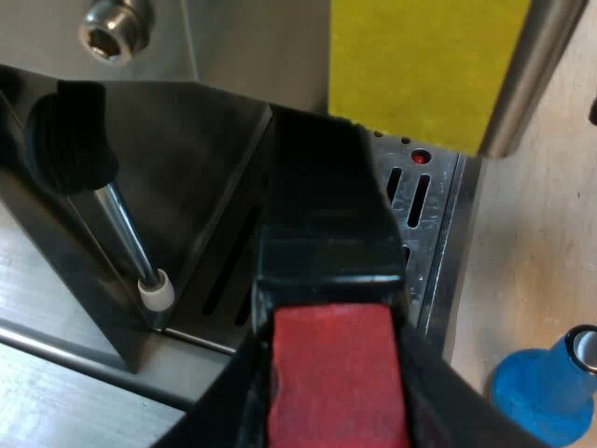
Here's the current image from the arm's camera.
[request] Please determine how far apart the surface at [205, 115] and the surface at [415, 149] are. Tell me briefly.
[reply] roughly 12.8 cm
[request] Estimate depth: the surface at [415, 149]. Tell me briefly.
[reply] Somewhere near 32.2 cm.
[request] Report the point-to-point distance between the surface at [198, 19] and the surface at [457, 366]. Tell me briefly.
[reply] Estimated: 26.2 cm.
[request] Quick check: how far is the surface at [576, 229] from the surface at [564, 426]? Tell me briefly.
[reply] It's about 13.9 cm.
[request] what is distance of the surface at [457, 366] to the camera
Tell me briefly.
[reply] That's 30.9 cm.
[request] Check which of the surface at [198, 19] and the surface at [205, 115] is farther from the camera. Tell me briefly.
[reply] Probably the surface at [205, 115].
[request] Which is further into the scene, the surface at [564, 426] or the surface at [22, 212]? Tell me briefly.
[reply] The farther one is the surface at [564, 426].
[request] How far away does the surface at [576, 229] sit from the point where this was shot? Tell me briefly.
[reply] Approximately 36.3 cm.
